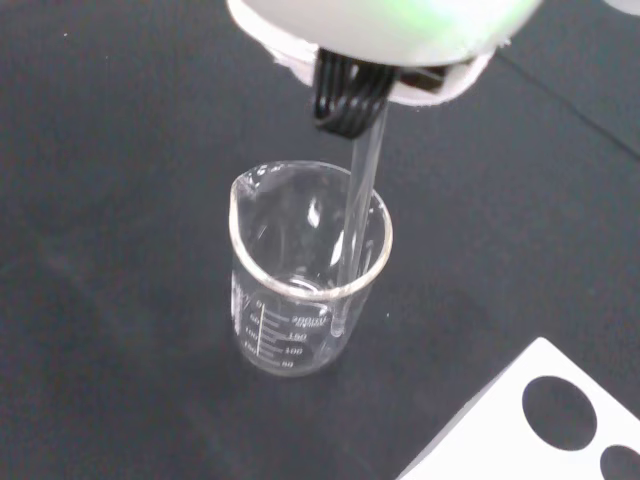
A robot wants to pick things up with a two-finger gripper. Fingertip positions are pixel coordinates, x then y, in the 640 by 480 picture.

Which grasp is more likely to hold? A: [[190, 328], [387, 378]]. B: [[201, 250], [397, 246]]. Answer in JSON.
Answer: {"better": "B", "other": "slips"}

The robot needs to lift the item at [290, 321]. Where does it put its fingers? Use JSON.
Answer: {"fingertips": [[204, 237], [399, 276]]}

